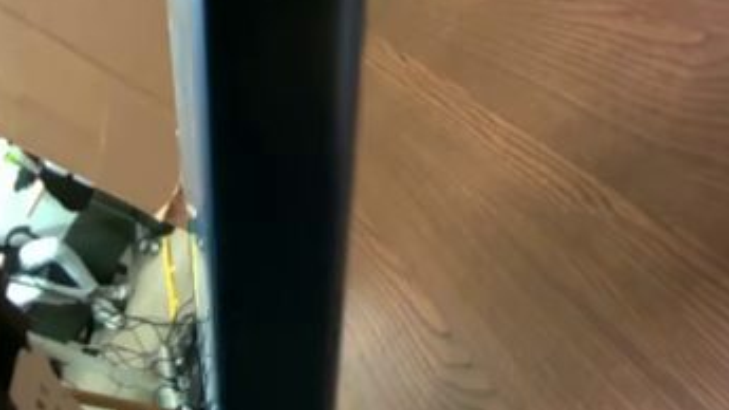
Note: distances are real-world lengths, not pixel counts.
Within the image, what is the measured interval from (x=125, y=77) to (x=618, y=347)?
702 millimetres

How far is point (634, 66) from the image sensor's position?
0.558 meters

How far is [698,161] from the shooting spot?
47.9 cm

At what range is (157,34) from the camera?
34.89 inches

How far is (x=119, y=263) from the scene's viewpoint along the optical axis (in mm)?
3639

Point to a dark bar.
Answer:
[260, 197]

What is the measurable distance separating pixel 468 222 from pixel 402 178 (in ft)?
0.426

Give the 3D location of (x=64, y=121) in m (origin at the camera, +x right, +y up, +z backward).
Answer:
(-0.415, 0.116, -0.897)

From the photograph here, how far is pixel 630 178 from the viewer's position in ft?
1.684

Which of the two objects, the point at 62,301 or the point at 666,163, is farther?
the point at 62,301

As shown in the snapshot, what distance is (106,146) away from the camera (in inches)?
36.56

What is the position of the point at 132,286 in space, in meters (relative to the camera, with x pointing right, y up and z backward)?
(-1.275, -0.447, -3.620)

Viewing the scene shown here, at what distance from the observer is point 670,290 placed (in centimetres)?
45.2

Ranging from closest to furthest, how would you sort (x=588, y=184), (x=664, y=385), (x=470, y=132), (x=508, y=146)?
(x=664, y=385), (x=588, y=184), (x=508, y=146), (x=470, y=132)

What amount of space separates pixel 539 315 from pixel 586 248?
5.8 cm

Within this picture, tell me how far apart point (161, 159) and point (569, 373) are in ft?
2.183

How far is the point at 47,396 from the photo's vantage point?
0.337 meters

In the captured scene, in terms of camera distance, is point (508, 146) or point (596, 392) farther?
point (508, 146)
